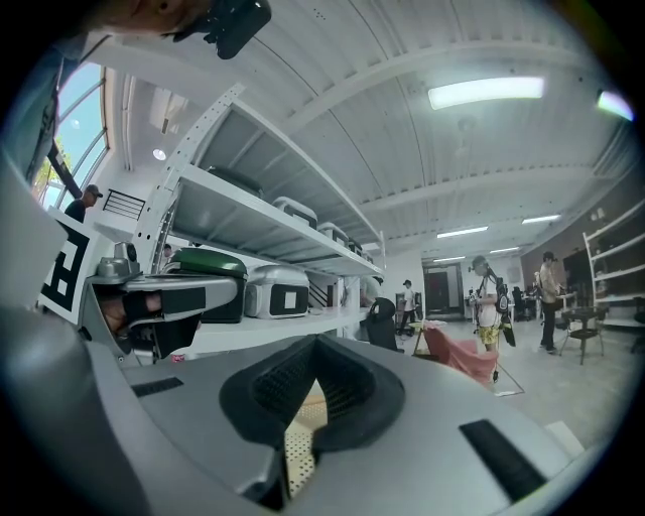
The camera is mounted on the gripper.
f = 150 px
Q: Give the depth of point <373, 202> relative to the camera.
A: 8.5 feet
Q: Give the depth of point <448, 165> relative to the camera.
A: 5.1 feet
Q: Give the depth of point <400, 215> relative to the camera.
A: 9.7 feet
